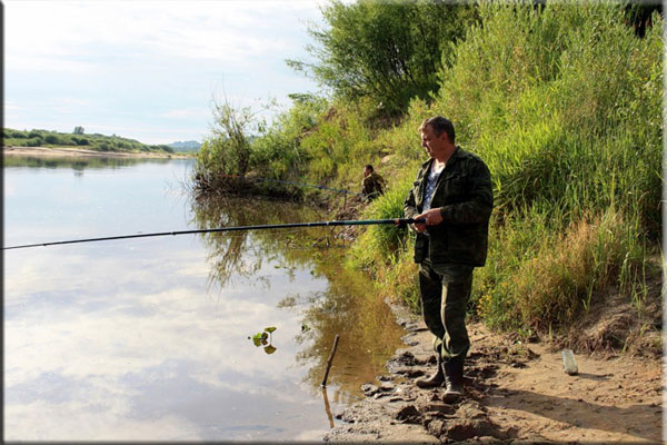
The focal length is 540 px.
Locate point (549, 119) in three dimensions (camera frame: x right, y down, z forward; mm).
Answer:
(2870, -1365, 7191)

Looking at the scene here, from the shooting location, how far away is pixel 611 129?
248 inches

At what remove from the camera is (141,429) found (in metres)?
3.83

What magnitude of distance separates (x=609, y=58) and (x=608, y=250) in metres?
3.55

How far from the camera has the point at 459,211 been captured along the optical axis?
375 centimetres

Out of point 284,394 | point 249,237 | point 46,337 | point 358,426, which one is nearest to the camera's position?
point 358,426

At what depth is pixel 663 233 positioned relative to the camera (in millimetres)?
5277

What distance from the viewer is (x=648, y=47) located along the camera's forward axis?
23.3 feet

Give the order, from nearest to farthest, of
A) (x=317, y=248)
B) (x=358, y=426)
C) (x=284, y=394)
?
(x=358, y=426) < (x=284, y=394) < (x=317, y=248)

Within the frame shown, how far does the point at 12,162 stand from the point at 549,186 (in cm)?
4624

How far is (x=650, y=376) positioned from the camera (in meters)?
3.80

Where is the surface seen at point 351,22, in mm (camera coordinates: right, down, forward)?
(692, -7532, 20453)

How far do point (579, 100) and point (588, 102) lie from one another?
0.15 metres

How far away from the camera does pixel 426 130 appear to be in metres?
3.98

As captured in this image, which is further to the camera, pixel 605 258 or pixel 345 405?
pixel 605 258

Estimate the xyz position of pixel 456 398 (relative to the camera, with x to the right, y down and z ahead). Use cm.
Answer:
(86, 123, 380)

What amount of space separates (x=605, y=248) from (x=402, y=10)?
1733 cm

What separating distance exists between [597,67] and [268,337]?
18.2 feet

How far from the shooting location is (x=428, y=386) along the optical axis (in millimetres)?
4188

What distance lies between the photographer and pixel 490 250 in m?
5.95

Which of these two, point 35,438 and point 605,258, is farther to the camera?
point 605,258

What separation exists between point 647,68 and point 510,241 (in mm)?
3174

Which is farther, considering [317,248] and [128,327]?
[317,248]
